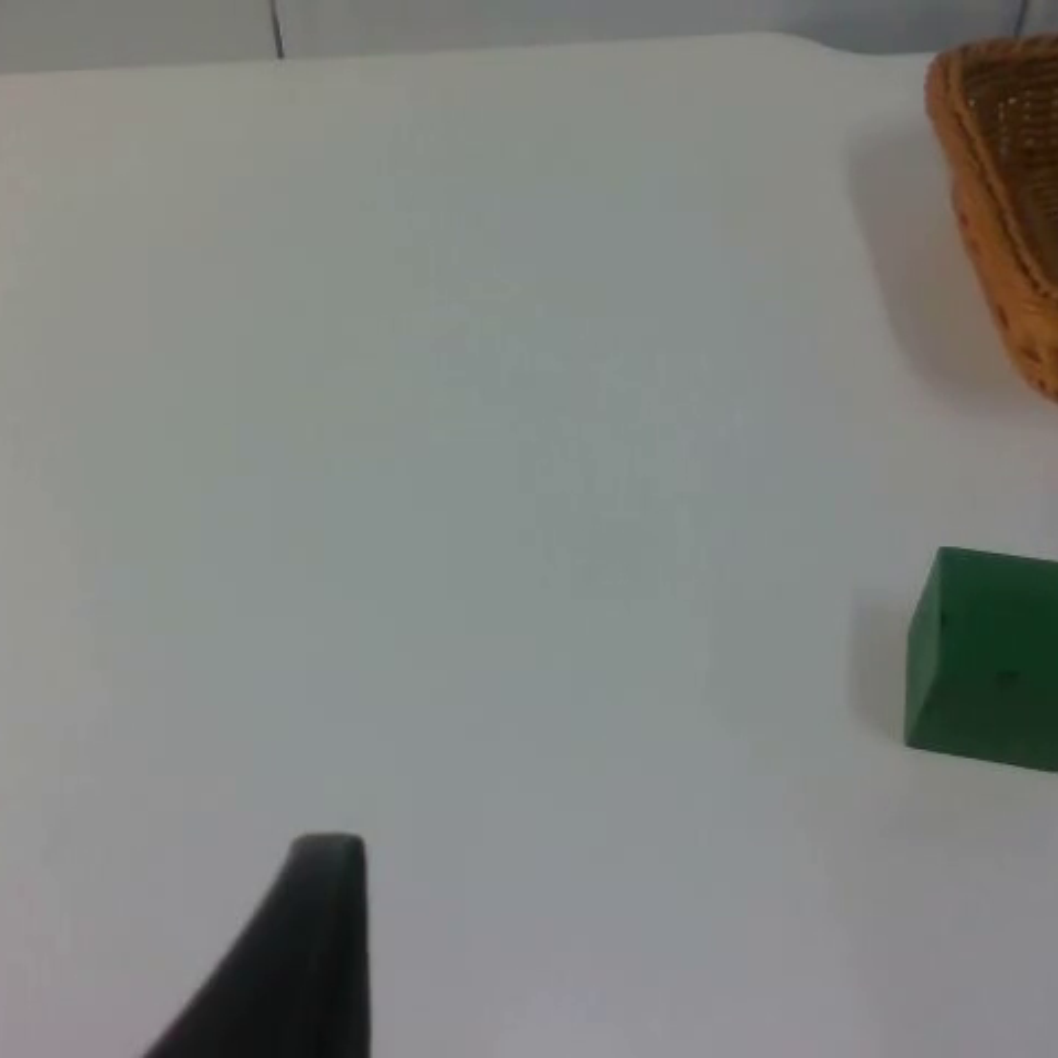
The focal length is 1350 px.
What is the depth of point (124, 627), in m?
0.499
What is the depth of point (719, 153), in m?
0.664
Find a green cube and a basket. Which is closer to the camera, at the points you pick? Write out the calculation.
Green cube: at (1003, 629), depth ≈ 41.7 cm
Basket: at (1015, 104), depth ≈ 60.3 cm
Comparison: 41.7 < 60.3
Closer to the camera: green cube
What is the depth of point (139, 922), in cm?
42.4
